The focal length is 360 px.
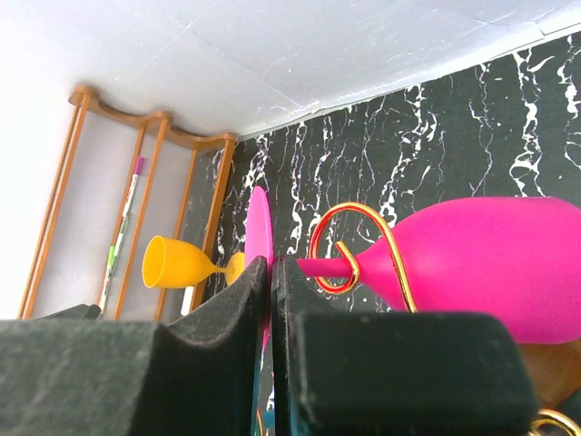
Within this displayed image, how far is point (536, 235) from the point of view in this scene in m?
0.17

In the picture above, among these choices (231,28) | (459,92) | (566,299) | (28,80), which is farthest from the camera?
(28,80)

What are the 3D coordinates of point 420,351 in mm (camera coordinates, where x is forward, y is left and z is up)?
(31, -11, -12)

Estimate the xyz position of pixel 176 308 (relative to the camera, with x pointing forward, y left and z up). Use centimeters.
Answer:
(81.1, 26.1, -19.8)

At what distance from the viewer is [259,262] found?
13.3 cm

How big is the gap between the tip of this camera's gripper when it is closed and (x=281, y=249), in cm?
45.1

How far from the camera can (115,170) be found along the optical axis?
2.586 ft

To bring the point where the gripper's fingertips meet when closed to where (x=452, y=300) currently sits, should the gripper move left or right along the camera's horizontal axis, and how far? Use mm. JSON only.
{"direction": "right", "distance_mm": 82}

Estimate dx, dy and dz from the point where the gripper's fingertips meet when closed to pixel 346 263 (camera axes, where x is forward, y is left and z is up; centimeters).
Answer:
(2.7, -3.5, -0.4)

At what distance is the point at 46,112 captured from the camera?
709 millimetres

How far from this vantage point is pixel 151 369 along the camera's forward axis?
0.121ft

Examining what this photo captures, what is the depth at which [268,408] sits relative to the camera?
1.801 feet

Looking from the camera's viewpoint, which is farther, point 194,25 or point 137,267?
point 137,267

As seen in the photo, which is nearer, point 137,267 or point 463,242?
point 463,242

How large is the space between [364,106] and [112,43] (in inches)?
15.22

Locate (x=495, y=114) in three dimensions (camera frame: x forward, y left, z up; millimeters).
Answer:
(388, -224, 117)

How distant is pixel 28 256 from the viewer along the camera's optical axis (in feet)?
2.28

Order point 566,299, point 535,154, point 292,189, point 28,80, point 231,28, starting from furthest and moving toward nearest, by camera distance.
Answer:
point 28,80 → point 292,189 → point 231,28 → point 535,154 → point 566,299

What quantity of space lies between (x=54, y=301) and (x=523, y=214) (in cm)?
81.8

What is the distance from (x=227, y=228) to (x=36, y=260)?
1.216ft

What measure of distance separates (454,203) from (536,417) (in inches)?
6.83

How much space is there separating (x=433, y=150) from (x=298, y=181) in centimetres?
23.5

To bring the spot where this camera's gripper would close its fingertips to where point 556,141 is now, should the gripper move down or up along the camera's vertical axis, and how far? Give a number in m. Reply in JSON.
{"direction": "up", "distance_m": 0.094}

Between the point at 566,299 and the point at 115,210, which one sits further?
the point at 115,210

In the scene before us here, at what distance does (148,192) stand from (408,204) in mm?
502

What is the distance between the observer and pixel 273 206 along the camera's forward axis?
0.64 meters

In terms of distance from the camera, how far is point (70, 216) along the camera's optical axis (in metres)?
0.73
